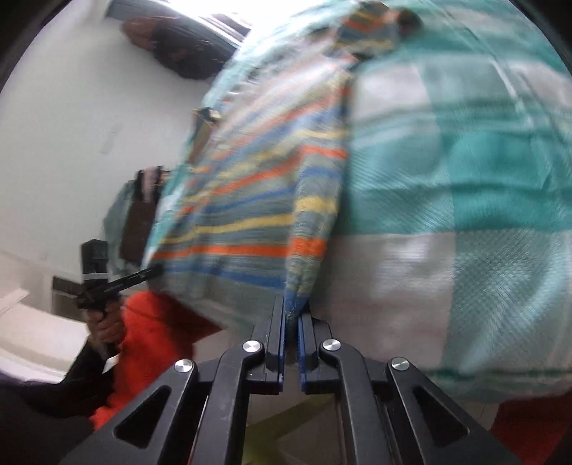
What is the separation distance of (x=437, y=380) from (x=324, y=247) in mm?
100

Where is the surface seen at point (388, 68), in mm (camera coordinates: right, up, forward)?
(86, 154, 129)

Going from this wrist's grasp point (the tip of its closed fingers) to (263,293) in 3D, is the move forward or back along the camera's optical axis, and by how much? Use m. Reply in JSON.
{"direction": "forward", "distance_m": 0.037}

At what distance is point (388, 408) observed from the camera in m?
0.058

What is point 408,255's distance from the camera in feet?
0.324

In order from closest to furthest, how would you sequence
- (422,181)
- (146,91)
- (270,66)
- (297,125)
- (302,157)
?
(422,181)
(302,157)
(297,125)
(270,66)
(146,91)

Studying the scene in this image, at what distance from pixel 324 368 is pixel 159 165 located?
233.2 centimetres

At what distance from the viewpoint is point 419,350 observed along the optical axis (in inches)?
3.43

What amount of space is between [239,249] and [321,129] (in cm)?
12.4

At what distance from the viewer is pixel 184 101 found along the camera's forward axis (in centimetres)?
189.4

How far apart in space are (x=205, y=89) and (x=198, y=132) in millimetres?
2400

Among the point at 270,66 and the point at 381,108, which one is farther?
the point at 270,66

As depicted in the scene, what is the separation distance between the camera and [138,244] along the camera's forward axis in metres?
1.370

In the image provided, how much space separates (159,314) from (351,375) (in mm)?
490

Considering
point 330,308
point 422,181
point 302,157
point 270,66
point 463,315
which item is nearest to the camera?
point 463,315

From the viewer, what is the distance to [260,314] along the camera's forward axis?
0.167 meters

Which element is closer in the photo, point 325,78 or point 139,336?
point 325,78

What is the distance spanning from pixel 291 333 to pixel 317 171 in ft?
0.335

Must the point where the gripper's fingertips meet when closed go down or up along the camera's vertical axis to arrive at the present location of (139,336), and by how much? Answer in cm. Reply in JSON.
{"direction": "down", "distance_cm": 14.6}

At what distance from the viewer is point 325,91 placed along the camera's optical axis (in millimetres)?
169

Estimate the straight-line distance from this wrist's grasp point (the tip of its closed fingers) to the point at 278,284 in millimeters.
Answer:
30

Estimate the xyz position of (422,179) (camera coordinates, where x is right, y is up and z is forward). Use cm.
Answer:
(7.2, 3.7, 10.0)

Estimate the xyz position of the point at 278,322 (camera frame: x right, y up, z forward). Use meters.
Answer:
(-0.005, -0.037, 0.105)

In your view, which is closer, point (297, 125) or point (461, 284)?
point (461, 284)

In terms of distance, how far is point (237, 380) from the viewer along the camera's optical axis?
6.2cm

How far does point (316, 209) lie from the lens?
13.1 cm

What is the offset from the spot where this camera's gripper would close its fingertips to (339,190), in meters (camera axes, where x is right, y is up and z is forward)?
(0.031, 0.072, 0.005)
